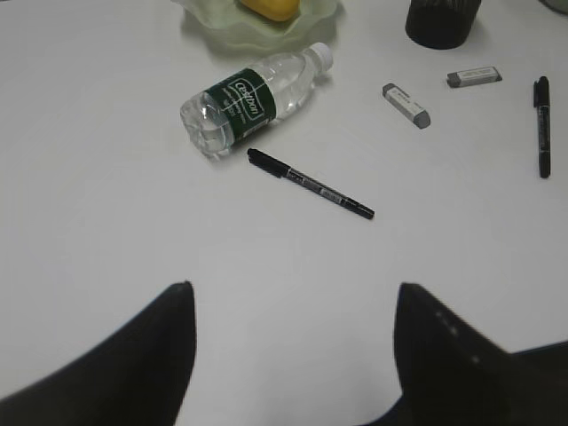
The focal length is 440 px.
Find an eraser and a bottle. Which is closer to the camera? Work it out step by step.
Eraser: at (393, 93), depth ≈ 47.8 cm
Bottle: at (272, 88), depth ≈ 43.3 cm
Compare the depths: 43.3 < 47.8
Closer: bottle
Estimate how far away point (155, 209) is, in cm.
41.1
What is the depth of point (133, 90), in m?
0.50
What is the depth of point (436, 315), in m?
0.10
